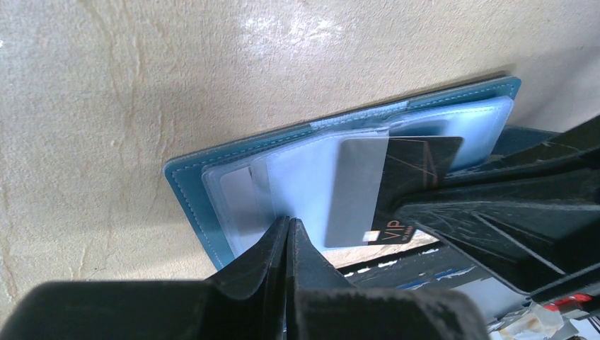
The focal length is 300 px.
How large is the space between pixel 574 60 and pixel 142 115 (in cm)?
20.2

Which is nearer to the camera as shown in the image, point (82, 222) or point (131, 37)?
point (131, 37)

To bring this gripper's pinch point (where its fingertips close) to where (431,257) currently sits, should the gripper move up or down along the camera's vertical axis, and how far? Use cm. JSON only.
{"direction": "down", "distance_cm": 5.3}

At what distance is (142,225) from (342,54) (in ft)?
0.35

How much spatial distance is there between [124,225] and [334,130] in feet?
0.31

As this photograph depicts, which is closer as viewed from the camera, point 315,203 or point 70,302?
point 70,302

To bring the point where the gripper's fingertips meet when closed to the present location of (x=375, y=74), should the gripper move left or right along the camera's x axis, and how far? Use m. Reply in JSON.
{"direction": "right", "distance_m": 0.035}

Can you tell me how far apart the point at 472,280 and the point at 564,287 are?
10.57 inches

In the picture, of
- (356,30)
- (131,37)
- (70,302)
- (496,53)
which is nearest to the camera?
(70,302)

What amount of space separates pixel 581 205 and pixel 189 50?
6.07 inches

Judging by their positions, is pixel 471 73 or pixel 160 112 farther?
pixel 471 73

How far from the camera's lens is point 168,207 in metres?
0.13

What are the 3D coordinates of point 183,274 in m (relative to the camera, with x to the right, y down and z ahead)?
(-0.066, 0.055, 0.165)

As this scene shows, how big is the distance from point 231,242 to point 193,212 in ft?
0.09

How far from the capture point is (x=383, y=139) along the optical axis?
0.13 meters

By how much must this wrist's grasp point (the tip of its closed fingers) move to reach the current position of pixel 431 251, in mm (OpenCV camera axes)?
(121, 45, 120)

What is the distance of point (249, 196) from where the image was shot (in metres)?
0.13

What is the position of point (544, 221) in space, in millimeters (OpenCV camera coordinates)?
(108, 22, 135)

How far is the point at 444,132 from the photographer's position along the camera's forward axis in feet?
0.45

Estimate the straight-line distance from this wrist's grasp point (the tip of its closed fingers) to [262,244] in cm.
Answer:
4.5

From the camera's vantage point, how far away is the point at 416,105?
0.13m

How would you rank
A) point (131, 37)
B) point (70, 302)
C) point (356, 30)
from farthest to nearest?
1. point (356, 30)
2. point (131, 37)
3. point (70, 302)

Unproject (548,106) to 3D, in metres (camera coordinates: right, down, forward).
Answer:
(0.143, -0.039, 0.176)

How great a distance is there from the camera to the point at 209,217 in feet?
0.44

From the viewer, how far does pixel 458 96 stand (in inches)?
5.22

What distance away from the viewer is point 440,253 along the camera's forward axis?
0.28 meters

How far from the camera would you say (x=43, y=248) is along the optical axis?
0.12 m
